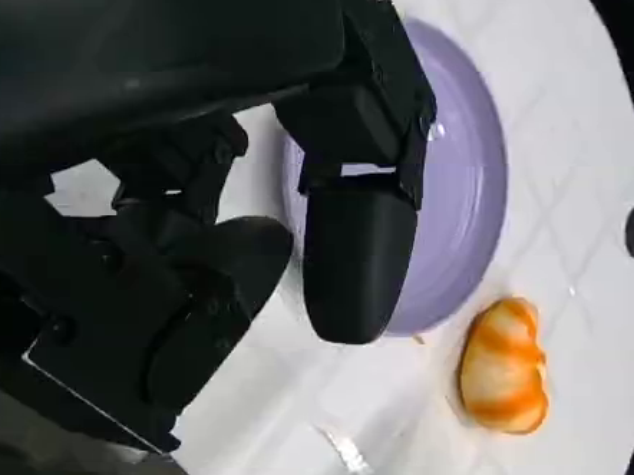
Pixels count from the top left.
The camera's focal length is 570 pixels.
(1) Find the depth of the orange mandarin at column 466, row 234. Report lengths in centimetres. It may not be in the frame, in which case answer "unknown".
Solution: unknown
(2) Work out whether point column 623, row 178 or point column 422, row 412 is the more distant one.
Solution: point column 623, row 178
(3) Which is the more distant of point column 628, row 121 and the plate at column 462, row 190? It may not be in the frame, in which case answer "unknown".
Solution: point column 628, row 121
(4) What's the camera's distance to point column 423, row 33 in centimetres?
Solution: 35.5 cm
